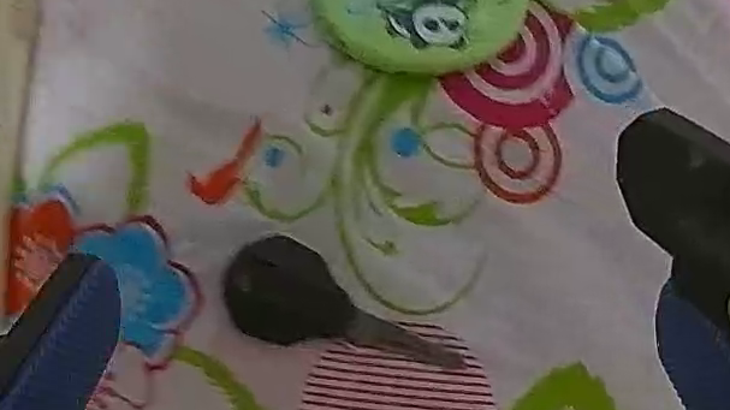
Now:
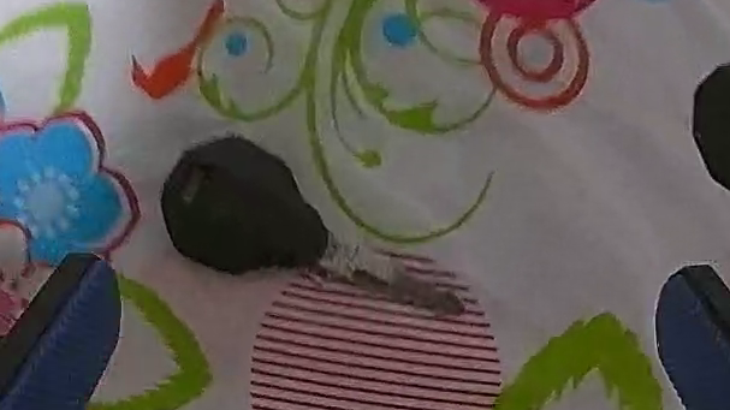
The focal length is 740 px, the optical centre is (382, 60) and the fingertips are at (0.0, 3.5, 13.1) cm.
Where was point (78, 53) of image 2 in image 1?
[141, 167]
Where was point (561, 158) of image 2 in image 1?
[538, 240]
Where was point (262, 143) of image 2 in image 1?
[300, 239]
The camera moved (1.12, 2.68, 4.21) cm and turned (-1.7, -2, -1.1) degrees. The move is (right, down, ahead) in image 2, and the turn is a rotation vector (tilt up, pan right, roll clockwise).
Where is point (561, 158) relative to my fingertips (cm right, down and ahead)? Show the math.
In image 1: (538, 240)
Lens distortion: too large to triangulate
Depth ~ 18.3 cm
Right of the camera = (x - centre x) * depth / focal length = (561 - 382) * 18.3 / 740 = 4.4 cm
Down from the camera = (y - centre y) * depth / focal length = (158 - 60) * 18.3 / 740 = 2.4 cm
Offset = (right, down, depth) - fingertips = (4.4, 2.4, 18.3) - (0.0, 3.5, 13.1) = (4.4, -1.1, 5.2) cm
Is that point where the fingertips would close? no
